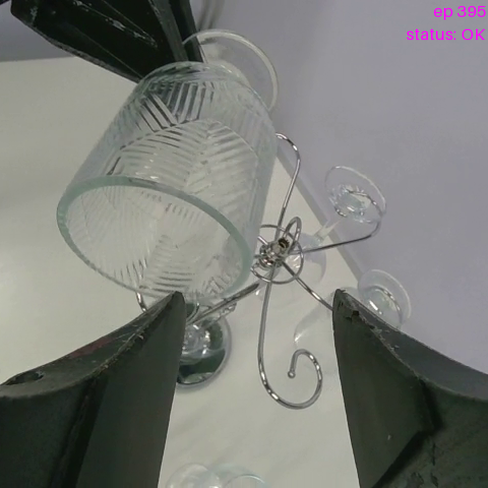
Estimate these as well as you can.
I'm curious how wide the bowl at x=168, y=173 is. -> approximately 64 mm
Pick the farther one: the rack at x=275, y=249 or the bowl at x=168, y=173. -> the rack
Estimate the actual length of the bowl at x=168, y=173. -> approximately 92 mm
